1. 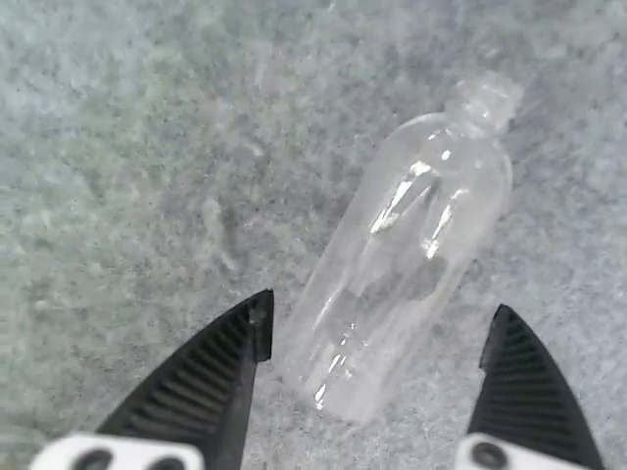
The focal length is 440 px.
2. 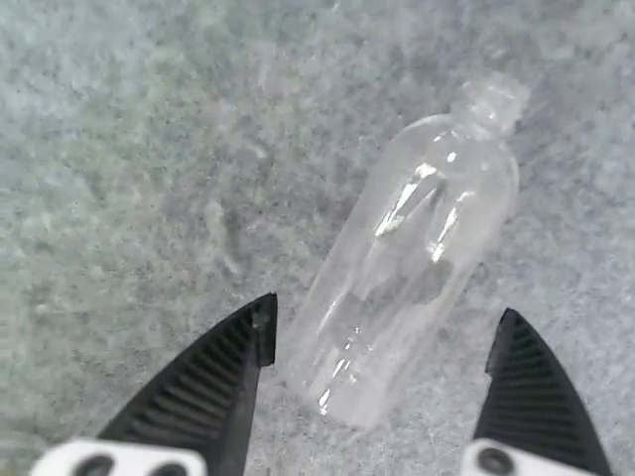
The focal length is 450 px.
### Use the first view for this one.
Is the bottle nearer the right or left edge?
right

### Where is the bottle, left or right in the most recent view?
right

